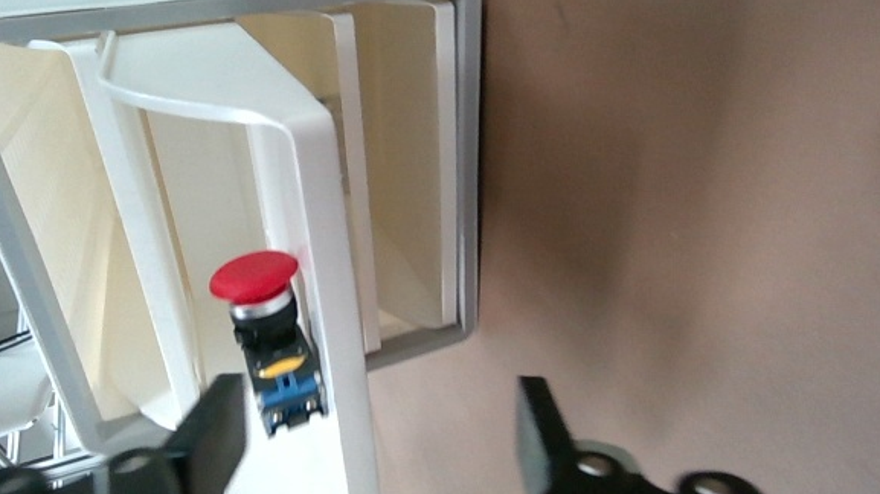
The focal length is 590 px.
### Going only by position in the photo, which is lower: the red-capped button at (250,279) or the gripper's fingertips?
In the photo, the gripper's fingertips appear lower than the red-capped button at (250,279).

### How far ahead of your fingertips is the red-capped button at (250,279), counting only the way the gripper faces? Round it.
About 0.10 m along the axis.

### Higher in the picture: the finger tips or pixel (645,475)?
In the picture, the finger tips appear higher than pixel (645,475).

